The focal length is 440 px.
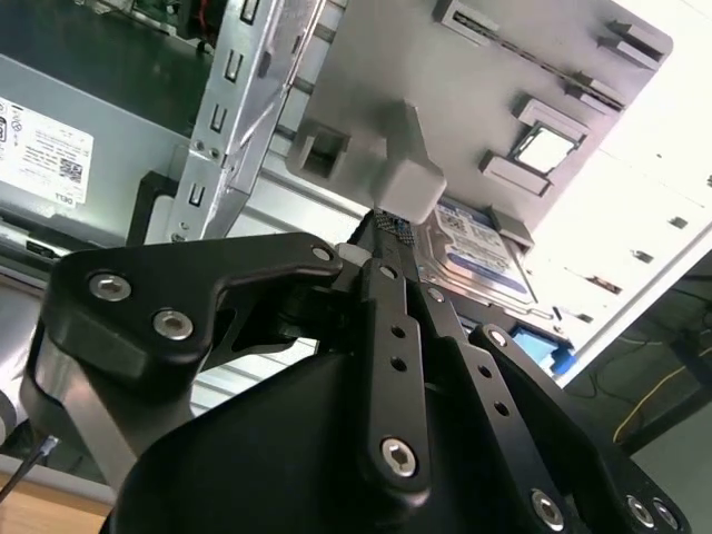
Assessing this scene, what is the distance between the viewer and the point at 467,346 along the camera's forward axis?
0.329 feet

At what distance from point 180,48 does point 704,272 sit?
5.103ft

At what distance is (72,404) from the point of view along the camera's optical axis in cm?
7.2

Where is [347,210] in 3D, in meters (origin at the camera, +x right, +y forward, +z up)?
(-0.005, 0.389, 0.048)

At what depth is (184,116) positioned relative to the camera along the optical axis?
8.39 inches

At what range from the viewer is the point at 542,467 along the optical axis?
73 millimetres

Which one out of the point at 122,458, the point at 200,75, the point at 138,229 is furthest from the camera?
the point at 200,75

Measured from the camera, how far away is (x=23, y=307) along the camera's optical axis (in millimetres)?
437

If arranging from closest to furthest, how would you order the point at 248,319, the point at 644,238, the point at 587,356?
the point at 248,319, the point at 644,238, the point at 587,356

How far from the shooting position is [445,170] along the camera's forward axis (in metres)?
0.36

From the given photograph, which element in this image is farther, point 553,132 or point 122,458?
point 553,132

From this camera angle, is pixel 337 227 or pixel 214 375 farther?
pixel 214 375

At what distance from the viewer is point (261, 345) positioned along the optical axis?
105mm

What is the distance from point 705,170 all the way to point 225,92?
388mm

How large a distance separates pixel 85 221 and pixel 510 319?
0.23m

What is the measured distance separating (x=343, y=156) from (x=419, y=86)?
0.255 ft

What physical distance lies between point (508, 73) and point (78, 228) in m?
0.29

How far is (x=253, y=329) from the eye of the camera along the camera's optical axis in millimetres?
104

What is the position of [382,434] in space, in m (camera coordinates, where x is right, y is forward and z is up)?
(0.004, 0.065, -0.025)

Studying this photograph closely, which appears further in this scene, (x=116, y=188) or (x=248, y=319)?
(x=116, y=188)

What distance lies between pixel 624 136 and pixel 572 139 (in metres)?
0.05

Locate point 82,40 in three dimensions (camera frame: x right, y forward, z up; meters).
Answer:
(-0.143, 0.231, 0.119)

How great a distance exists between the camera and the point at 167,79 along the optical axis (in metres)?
0.24
